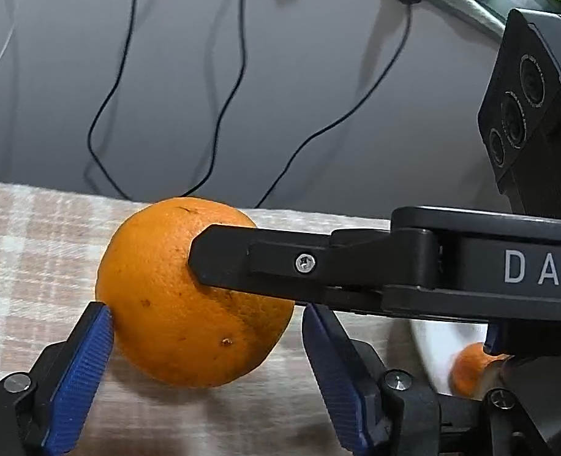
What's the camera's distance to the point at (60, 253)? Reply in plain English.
Estimated at 6.8 inches.
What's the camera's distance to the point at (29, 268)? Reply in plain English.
Estimated at 6.3 inches.
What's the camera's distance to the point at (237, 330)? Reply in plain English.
Estimated at 4.5 inches.
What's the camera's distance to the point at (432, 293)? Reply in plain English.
Estimated at 2.3 inches.
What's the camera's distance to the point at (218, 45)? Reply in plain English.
Estimated at 12.9 inches.
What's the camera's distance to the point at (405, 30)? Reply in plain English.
Estimated at 13.9 inches.
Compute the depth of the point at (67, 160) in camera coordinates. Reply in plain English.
About 15.0 inches from the camera.
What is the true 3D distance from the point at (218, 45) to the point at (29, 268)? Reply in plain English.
10.6 inches
